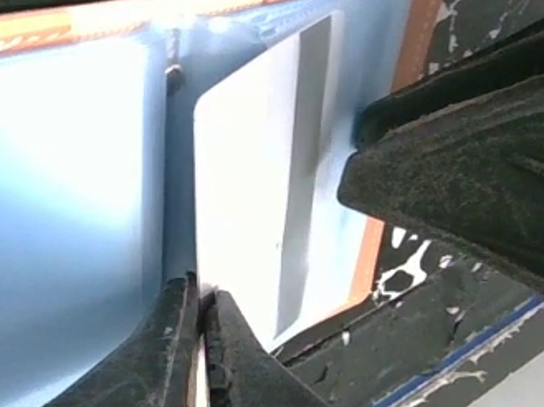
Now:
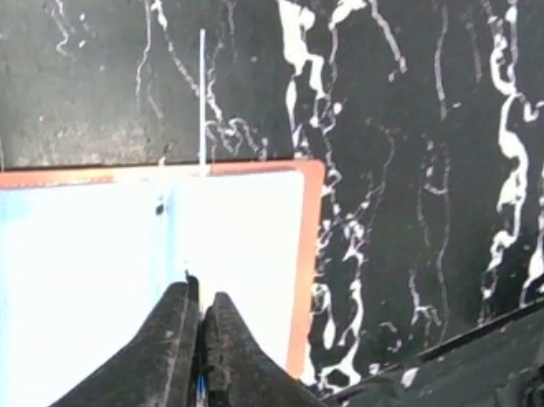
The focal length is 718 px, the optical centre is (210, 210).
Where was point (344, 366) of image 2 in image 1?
[410, 266]
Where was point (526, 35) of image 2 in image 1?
out of view
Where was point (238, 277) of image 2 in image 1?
[292, 176]
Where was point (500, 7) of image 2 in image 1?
out of view
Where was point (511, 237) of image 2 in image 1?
out of view
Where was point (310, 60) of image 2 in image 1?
out of view
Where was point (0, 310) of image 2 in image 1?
out of view
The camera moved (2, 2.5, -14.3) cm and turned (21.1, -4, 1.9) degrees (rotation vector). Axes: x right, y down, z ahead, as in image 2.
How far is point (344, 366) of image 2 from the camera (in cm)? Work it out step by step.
In image 1: (410, 266)
Lens distortion: small
Corrected for the turn = (410, 266) rotated by (-21.1, 4, -1.9) degrees = (497, 550)
Disparity in y = 550 - 366 = 184 px
Pixels from centre = 550 - 210 = 340 px
Depth = (focal length * move down - pixels from centre * move ahead) / disparity = (718 * 2.5 - 340 * (-14.3)) / 184 = (1795 - (-4862)) / 184 = 6657 / 184 = 36.2 cm
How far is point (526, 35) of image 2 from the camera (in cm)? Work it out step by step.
In image 1: out of view, so can't triangulate
Depth by eye ~ 37.9 cm
